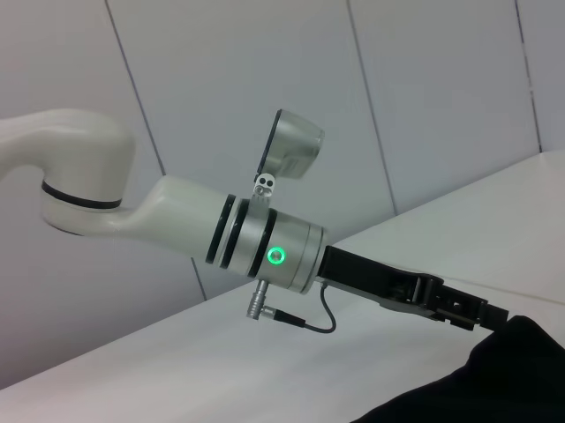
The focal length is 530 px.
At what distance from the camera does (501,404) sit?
39.9 cm

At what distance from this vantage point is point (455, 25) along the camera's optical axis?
1.045 meters

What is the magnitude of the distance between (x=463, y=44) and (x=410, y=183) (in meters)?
0.293

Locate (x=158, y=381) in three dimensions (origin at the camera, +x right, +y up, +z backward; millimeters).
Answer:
(-148, -194, -618)

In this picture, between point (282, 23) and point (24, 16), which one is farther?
point (282, 23)

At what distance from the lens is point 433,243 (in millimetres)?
811

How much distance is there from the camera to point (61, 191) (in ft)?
1.319

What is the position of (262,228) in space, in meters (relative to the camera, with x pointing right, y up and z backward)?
(-0.019, -0.013, -0.412)

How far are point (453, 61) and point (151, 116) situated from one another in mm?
596

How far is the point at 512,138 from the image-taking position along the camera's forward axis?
3.750 ft

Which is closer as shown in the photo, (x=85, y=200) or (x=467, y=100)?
(x=85, y=200)

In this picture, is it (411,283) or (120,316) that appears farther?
(120,316)

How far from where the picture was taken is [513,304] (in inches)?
22.00

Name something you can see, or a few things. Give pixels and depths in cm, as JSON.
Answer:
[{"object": "black shirt", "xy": [503, 380], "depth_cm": 41.7}]

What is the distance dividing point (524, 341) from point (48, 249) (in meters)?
0.668

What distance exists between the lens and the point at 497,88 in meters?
1.108

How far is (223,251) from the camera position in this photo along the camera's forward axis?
0.411m

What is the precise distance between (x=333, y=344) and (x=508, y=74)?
79.6 cm
